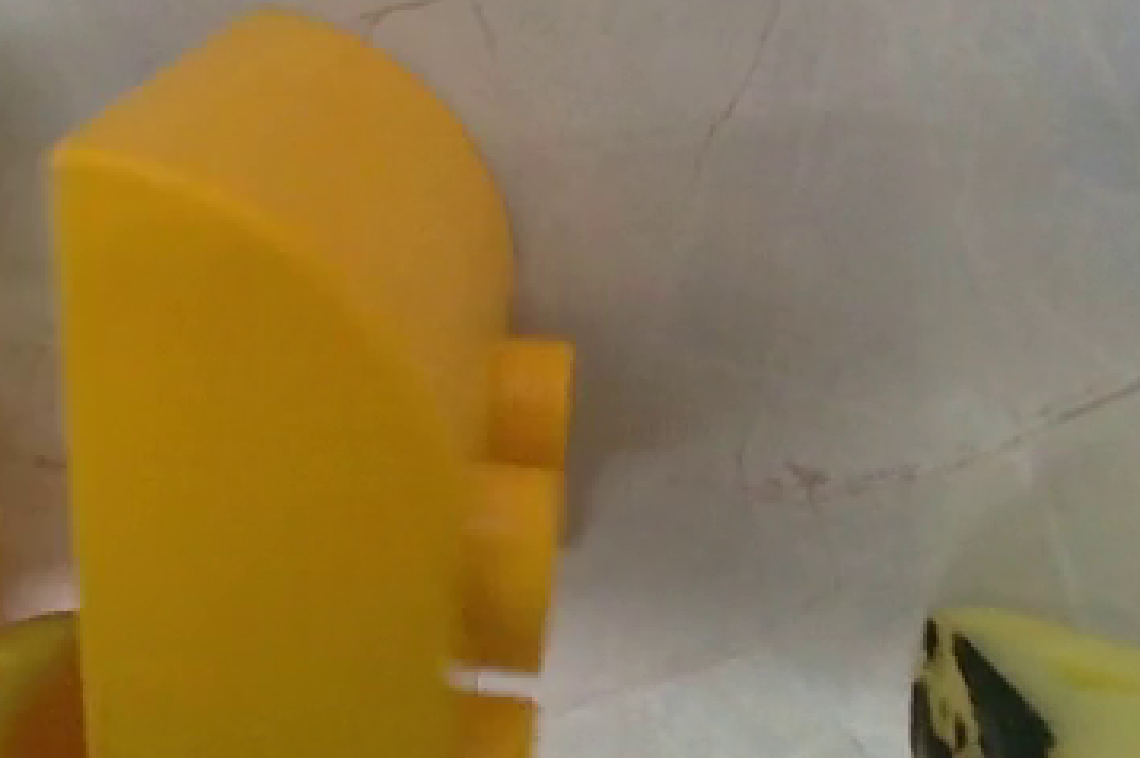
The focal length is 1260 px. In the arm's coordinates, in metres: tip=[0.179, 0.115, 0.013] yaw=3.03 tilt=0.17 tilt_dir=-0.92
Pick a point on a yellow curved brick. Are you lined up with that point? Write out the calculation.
Yellow curved brick: pixel (291, 488)
Spot straight below the gripper: (517, 677)
Gap right in the image ≈ -0.008 m
Gap up in the image ≈ 0.030 m
Image right, in the arm's axes = (cos(yaw), sin(yaw)) = (cos(3.03), sin(3.03)) = (-0.994, 0.111)
Image up, in the arm's axes = (-sin(yaw), cos(yaw)) = (-0.111, -0.994)
Move = gap right × image right + gap up × image up = -0.008 × (-0.994, 0.111) + 0.030 × (-0.111, -0.994) = (0.005, -0.031) m
Goal = tip + move = (0.179, 0.115) + (0.005, -0.031) = (0.184, 0.084) m
Distance to move = √(0.005² + (-0.031)²) = 0.031 m
Lined up (within 0.02 m)? 0.031 ≥ 0.02, so no
